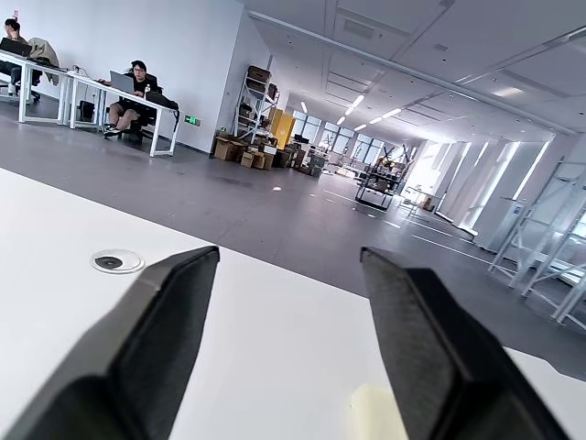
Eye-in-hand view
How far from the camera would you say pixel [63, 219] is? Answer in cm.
40.1
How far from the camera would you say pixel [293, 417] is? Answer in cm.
23.5
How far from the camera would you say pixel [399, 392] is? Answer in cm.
7.5
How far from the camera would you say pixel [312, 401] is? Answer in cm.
25.6
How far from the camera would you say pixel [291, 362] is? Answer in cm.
29.2
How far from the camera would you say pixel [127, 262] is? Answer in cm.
35.8
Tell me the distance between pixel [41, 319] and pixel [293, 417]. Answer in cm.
23.6
